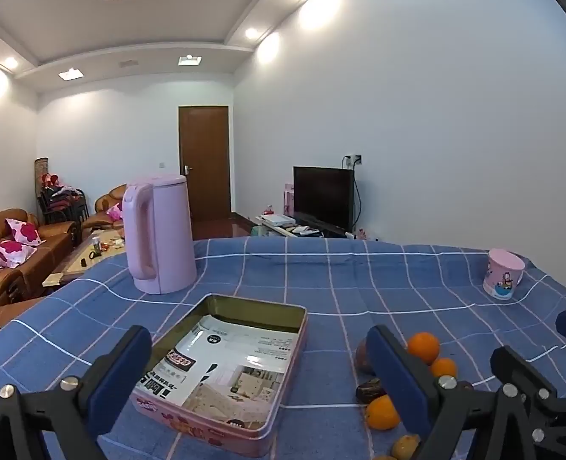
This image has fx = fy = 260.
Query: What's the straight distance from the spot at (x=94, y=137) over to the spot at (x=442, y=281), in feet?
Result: 15.2
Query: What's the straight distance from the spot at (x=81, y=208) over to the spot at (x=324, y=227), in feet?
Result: 11.6
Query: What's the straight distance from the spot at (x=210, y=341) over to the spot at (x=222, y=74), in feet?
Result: 15.9
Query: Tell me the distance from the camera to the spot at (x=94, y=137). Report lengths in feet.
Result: 10.5
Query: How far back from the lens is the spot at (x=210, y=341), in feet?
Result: 1.0
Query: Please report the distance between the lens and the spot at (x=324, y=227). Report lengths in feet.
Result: 6.6
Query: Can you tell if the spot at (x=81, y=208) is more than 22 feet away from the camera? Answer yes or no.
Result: no
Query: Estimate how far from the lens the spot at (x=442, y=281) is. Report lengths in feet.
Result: 1.6
